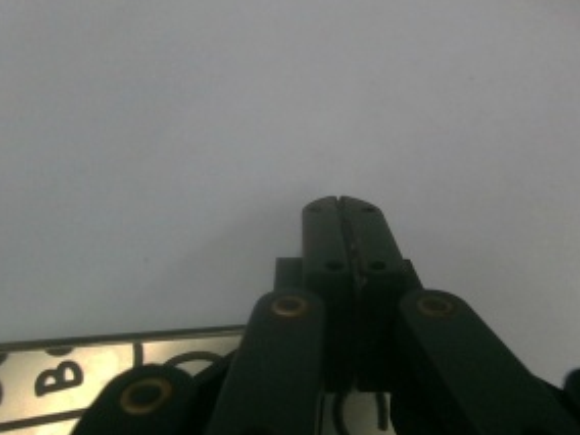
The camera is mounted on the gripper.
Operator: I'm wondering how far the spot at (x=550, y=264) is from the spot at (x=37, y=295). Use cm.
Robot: 13.1 cm
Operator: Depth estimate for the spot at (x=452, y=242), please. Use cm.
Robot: 12.0 cm
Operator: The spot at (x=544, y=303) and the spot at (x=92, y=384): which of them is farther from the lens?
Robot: the spot at (x=544, y=303)
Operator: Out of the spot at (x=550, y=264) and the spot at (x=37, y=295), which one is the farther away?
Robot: the spot at (x=550, y=264)
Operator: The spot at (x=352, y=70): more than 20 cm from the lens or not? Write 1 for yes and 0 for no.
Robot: 0
